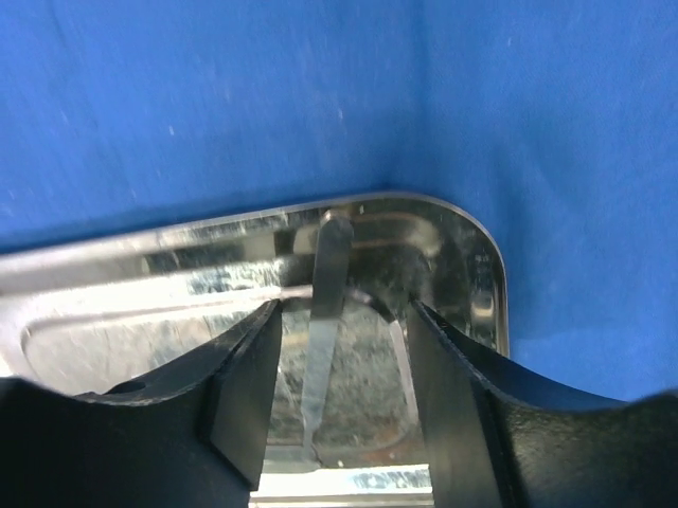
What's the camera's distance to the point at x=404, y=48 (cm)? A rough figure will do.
Looks like 11 cm.
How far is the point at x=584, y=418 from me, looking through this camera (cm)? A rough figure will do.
It's 4 cm away.
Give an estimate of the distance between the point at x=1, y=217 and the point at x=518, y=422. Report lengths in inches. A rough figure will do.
Around 7 in, point to point.
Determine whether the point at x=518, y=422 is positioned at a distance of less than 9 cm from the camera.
Yes
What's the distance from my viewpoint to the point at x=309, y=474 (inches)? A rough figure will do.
Approximately 8 in.
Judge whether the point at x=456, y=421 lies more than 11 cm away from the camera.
No
